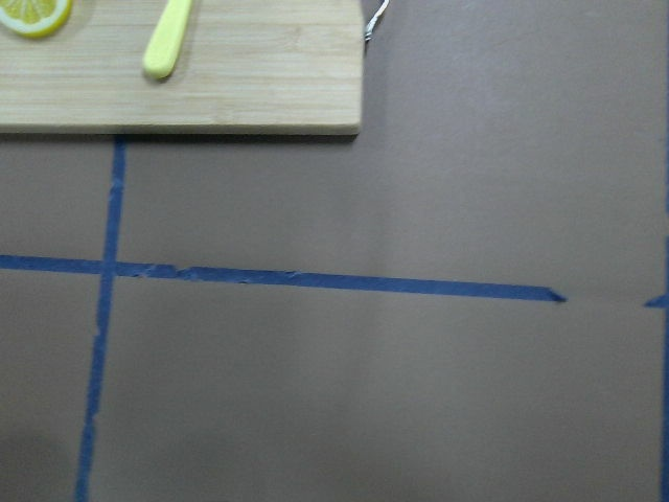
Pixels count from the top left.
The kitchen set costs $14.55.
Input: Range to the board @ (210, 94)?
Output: about 0.339 m
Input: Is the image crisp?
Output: No, the image looks somewhat soft and grainy.
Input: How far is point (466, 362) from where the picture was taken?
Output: about 0.332 m
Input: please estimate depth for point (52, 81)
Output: about 0.342 m
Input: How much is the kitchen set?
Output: The kitchen set costs $14.55.
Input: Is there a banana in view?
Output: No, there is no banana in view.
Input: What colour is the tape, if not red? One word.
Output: Blue
